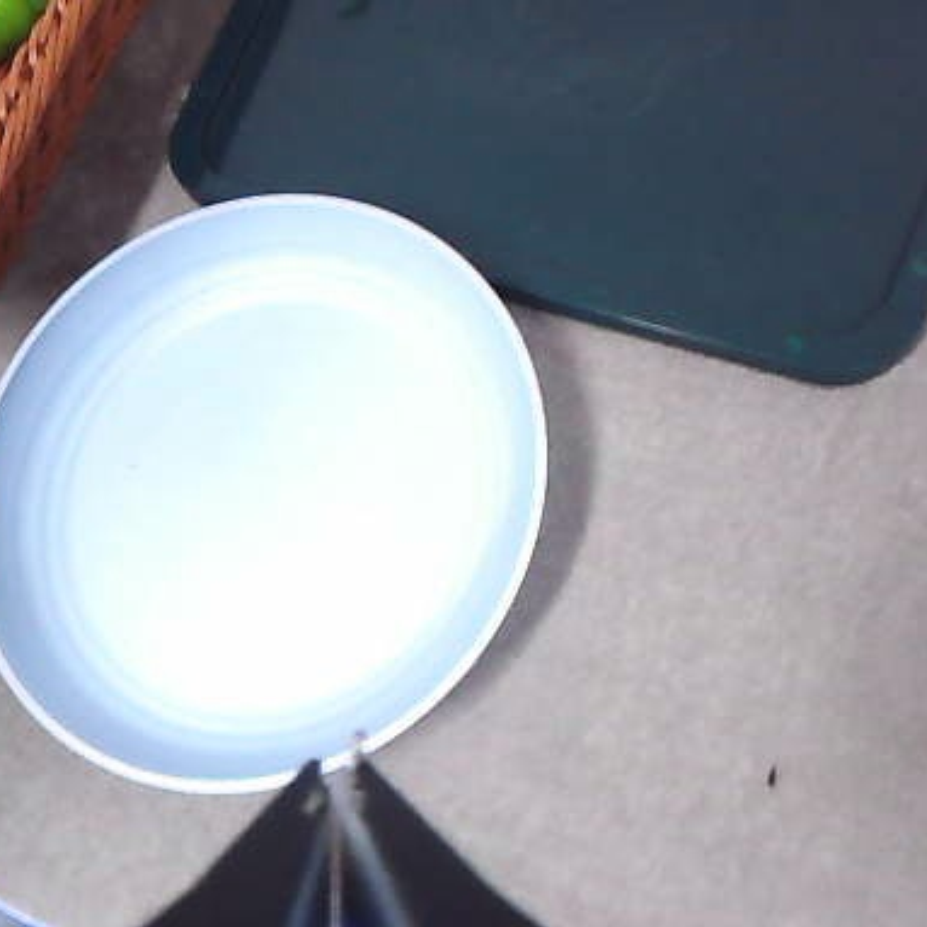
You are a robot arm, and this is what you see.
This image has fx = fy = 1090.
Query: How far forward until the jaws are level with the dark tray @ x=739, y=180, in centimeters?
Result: 26.5 cm
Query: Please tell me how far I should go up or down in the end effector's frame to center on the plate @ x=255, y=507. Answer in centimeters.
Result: down: 4.0 cm
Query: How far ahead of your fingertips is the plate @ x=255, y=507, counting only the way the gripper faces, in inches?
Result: 9.9 in
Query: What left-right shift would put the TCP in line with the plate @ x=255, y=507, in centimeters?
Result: left: 2.8 cm
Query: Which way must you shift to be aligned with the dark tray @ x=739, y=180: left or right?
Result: right
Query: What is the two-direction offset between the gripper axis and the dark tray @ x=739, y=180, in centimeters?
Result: right: 12.7 cm, up: 6.4 cm
